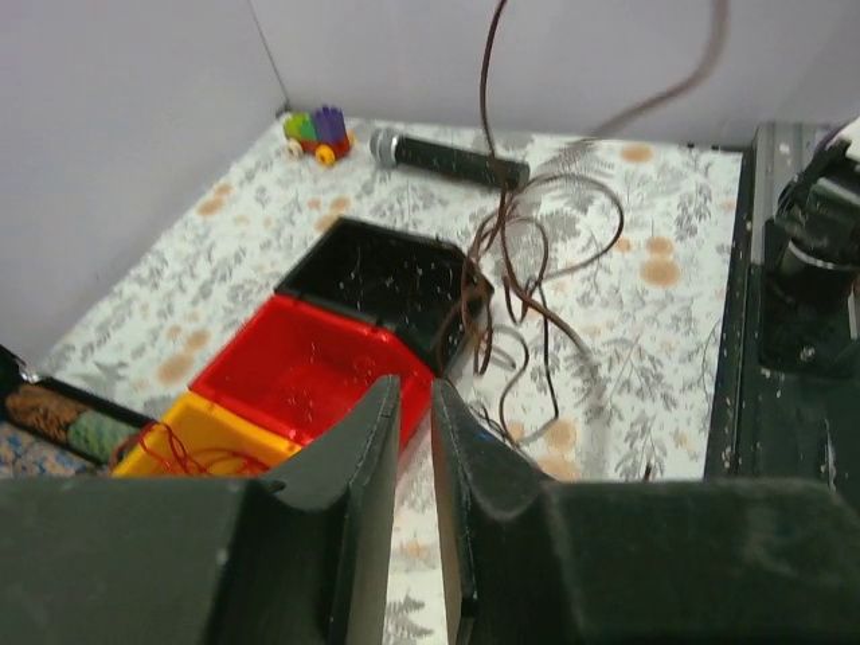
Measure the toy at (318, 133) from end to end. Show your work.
True size ≈ 7.3 cm
Opposite edges: (313, 113), (326, 165)
Size in pixels = √((326 - 313)² + (165 - 113)²) = 54 px
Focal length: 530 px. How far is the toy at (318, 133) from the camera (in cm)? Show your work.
Distance from the camera = focal length · true size / size in pixels = 530 · 7.3 / 54 = 71.6 cm
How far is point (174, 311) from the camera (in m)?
0.635
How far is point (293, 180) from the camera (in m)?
0.772
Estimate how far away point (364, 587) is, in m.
0.071
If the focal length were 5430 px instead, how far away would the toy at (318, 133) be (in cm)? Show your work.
Distance from the camera = focal length · true size / size in pixels = 5430 · 7.3 / 54 = 734.1 cm
